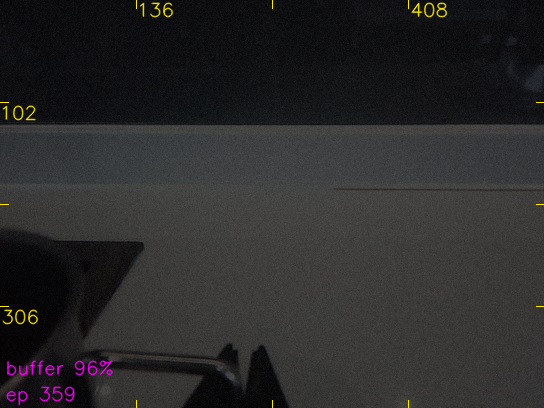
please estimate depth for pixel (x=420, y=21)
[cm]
Around 35.8 centimetres.

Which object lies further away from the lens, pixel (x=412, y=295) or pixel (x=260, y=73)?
Pixel (x=260, y=73) is deeper.

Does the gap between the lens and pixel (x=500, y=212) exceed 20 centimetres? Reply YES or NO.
YES.

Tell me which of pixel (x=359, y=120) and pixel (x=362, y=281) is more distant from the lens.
Pixel (x=359, y=120) is the more distant one.

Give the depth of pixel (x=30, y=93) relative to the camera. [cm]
40.2 centimetres or so.

